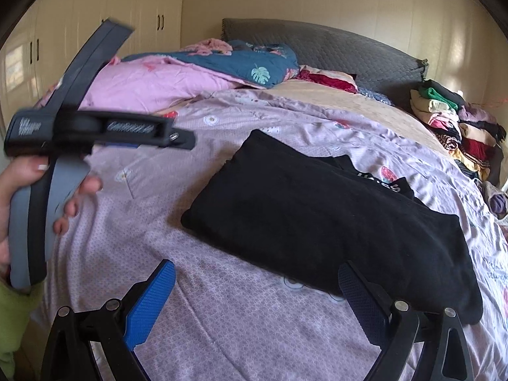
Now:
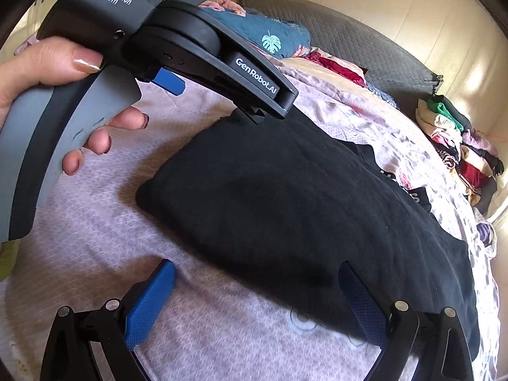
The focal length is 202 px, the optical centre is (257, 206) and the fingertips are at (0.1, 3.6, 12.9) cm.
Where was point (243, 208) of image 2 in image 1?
[245, 219]
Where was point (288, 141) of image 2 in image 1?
[273, 169]
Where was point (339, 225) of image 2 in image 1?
[310, 221]
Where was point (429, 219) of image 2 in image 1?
[408, 203]
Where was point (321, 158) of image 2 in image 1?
[299, 176]
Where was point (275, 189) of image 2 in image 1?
[264, 204]
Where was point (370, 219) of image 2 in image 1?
[337, 212]
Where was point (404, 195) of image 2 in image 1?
[380, 189]
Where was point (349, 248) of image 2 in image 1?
[318, 233]
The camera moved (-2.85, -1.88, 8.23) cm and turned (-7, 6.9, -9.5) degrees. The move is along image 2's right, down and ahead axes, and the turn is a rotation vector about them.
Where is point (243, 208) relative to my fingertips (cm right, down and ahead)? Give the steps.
Match in image 1: (245, 219)
Lens distortion: small
Corrected for the turn = (245, 219) rotated by (7, -6.9, 9.5) degrees = (220, 190)
Disparity in x = 220 - 243 = -23 px
Pixels from centre = 220 - 257 = -37 px
Depth = (focal length * move right - pixels from centre * move ahead) / disparity = (202 * (-2.85) - (-37) * 8.23) / (-23) = (-575.7 - (-304.51)) / (-23) = -271.19 / (-23) = 11.8 cm
Right of the camera = (x - centre x) * depth / focal length = (243 - 257) * 11.8 / 202 = -0.8 cm
Down from the camera = (y - centre y) * depth / focal length = (208 - 206) * 11.8 / 202 = 0.1 cm
From the fingertips = (right, down, depth) - fingertips = (-0.8, 0.1, 11.8) - (0.1, 3.6, 12.9) = (-0.9, -3.5, -1.1) cm
Between the fingers? no
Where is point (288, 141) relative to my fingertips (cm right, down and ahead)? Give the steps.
Match in image 1: (273, 169)
Lens distortion: small
Corrected for the turn = (273, 169) rotated by (7, -6.9, 9.5) degrees = (257, 144)
Disparity in x = 257 - 288 = -31 px
Pixels from centre = 257 - 257 = 0 px
Depth = (focal length * move right - pixels from centre * move ahead) / disparity = (202 * (-2.85) - 0 * 8.23) / (-31) = (-575.7 - 0) / (-31) = -575.7 / (-31) = 18.6 cm
Right of the camera ≈ 3.0 cm
Down from the camera ≈ -6.2 cm
From the fingertips = (right, down, depth) - fingertips = (3.0, -6.2, 18.6) - (0.1, 3.6, 12.9) = (2.9, -9.8, 5.7) cm
Between the fingers? no
